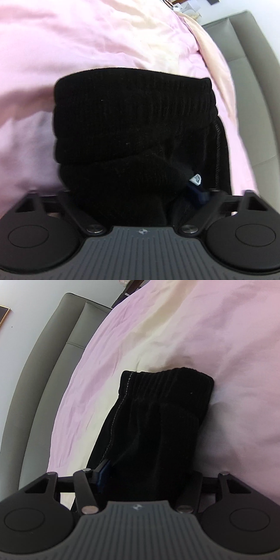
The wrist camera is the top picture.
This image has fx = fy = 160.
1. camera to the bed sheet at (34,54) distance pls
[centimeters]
10.4
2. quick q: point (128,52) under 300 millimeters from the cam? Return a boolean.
True
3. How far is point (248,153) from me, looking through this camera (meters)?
0.764
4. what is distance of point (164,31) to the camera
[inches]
12.8
